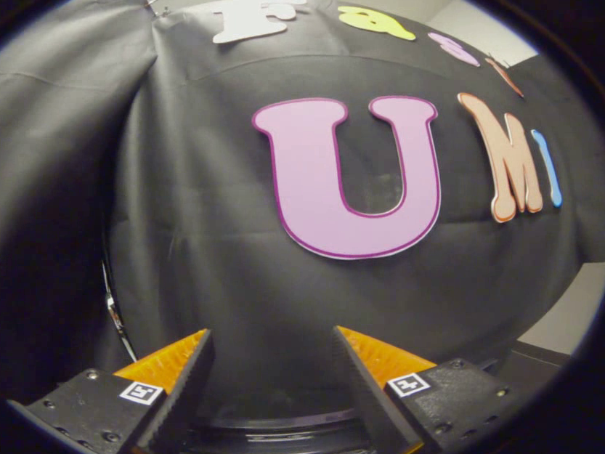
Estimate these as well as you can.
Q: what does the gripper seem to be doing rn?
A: It's open and facing letter cutouts on a dark backdrop, but it isn't holding anything and the exact task isn't clear.
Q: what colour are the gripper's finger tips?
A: The finger tips are orange with black inner edges.
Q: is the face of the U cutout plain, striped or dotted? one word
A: Plain
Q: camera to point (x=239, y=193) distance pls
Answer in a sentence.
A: It's 360 mm away.
